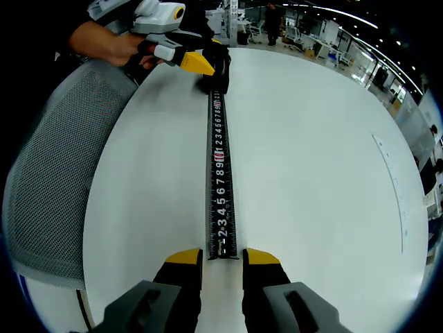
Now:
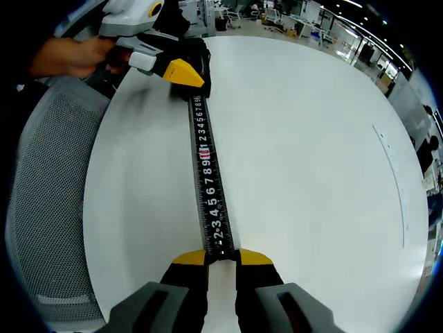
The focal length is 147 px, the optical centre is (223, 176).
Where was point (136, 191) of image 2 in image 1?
[152, 160]
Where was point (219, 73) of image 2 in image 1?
[237, 80]
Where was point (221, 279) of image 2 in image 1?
hidden
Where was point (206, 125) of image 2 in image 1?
[222, 114]
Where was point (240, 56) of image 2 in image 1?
[257, 68]
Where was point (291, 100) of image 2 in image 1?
[296, 106]
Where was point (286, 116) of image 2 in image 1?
[291, 118]
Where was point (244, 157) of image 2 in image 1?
[251, 143]
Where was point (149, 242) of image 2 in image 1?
[154, 205]
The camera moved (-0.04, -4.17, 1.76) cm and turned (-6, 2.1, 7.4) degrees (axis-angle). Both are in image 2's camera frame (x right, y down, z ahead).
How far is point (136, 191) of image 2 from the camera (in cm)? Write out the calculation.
In image 1: (152, 160)
Lens distortion: too large to triangulate
Depth by eye ≈ 14.2 cm
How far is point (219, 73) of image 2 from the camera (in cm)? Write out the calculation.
In image 1: (237, 80)
Lens distortion: too large to triangulate
Depth by eye ≈ 20.4 cm
